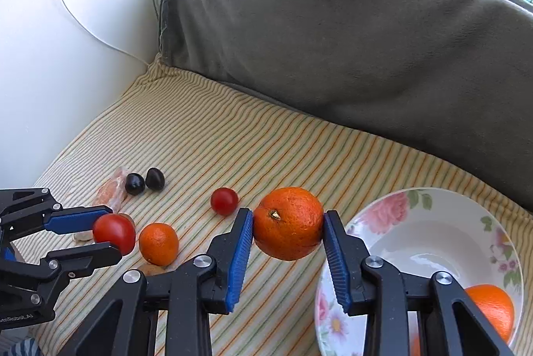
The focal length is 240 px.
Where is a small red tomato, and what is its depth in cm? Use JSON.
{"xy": [224, 200], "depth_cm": 19.9}
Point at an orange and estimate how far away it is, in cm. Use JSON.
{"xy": [288, 216], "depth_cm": 11.0}
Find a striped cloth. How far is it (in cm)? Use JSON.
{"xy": [209, 135], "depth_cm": 28.0}
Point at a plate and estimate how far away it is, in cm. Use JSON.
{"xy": [424, 230], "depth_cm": 16.8}
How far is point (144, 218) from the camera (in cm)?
20.8
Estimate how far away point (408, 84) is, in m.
0.194
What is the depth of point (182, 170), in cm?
24.7
